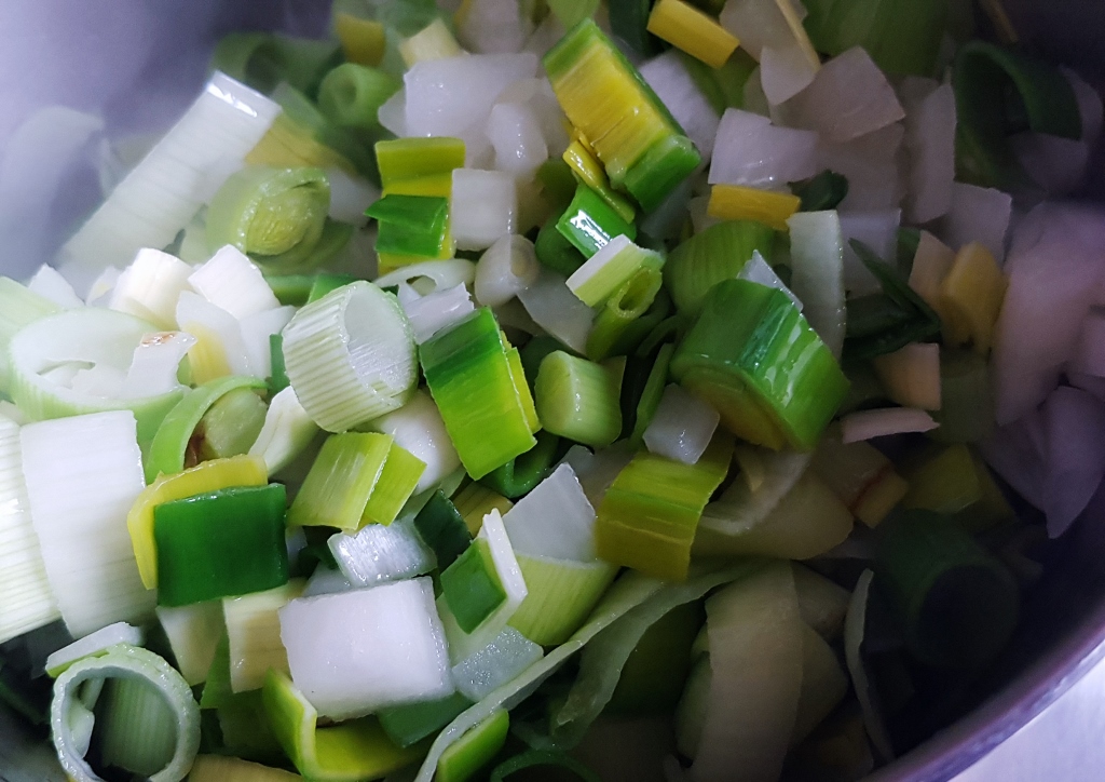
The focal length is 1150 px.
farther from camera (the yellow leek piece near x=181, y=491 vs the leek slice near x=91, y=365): The leek slice
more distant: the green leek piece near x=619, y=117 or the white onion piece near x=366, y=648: The green leek piece
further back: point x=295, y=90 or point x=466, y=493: Point x=295, y=90
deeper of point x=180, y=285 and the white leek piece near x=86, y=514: Point x=180, y=285
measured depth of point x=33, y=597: 15.8 centimeters
